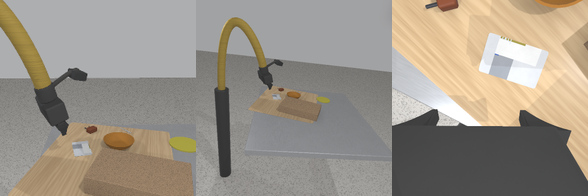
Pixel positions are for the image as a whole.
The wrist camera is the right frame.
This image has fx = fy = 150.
Prompt: Depth to the point at (581, 19), please.
Response: 194 mm.

Prompt: Please report the distance between the lens and the point at (461, 82).
Response: 222 mm.

Prompt: Can you tell how far the card at (512, 61) is from the camera?
Response: 210 mm.

Prompt: Can you measure the card at (512, 61) to the point at (567, 183)?
Response: 169 mm.

Prompt: Report the depth value at the point at (486, 58).
Response: 211 mm.

Prompt: Of the point at (567, 183) and the point at (497, 54), which sits deeper in the scene?
Response: The point at (497, 54).

Prompt: How far is the point at (461, 82) to the point at (455, 102)?
Response: 33 mm.

Prompt: What's the distance from my viewpoint to the point at (567, 48)?
Response: 203 mm.

